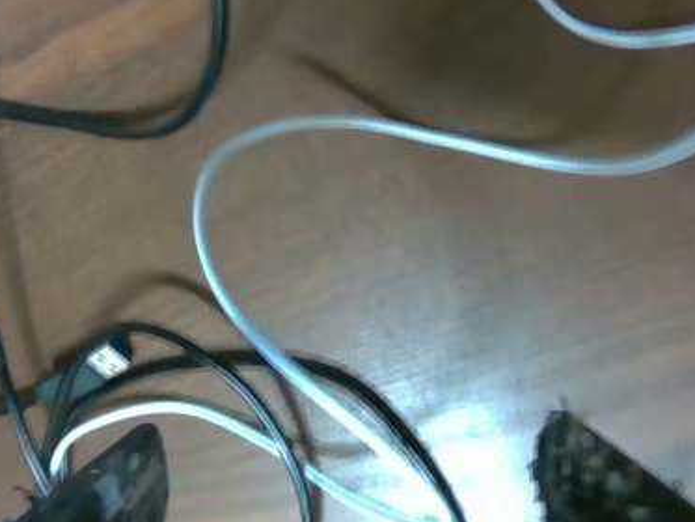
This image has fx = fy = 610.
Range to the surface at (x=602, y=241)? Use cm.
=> Somewhere near 17.6 centimeters.
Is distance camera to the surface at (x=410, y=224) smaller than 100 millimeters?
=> no
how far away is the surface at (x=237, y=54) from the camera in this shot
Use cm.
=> I'd say 19.7 centimeters.
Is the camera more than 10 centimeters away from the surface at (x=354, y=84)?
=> yes
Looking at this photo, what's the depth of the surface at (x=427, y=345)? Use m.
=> The surface at (x=427, y=345) sits about 0.195 meters away.
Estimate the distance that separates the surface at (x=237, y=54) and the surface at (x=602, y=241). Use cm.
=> Estimated: 12.8 centimeters.
